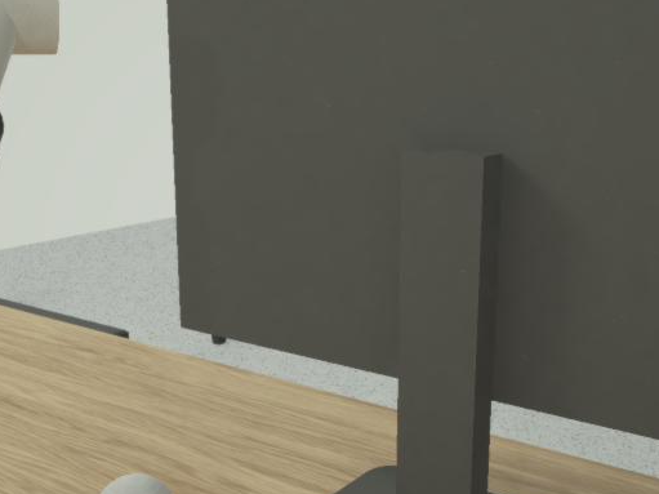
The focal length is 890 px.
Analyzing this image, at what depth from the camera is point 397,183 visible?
0.580 metres

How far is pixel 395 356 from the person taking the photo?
60.4 centimetres

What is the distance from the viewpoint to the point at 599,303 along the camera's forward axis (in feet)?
1.685

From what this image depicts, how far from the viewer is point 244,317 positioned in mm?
681

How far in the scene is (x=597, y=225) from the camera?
50.7 cm

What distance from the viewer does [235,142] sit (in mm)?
657

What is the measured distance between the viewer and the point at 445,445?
560 millimetres

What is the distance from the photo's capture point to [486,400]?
558 mm
